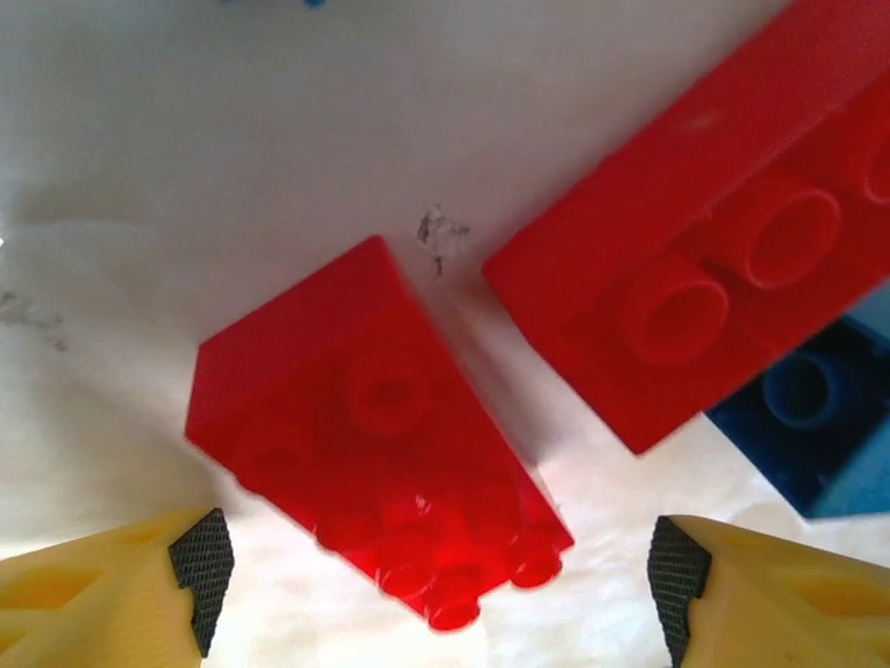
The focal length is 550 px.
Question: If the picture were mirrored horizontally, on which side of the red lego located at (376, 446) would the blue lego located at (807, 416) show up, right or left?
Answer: Left.

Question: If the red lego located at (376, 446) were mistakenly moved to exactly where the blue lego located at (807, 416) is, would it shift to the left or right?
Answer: Right.

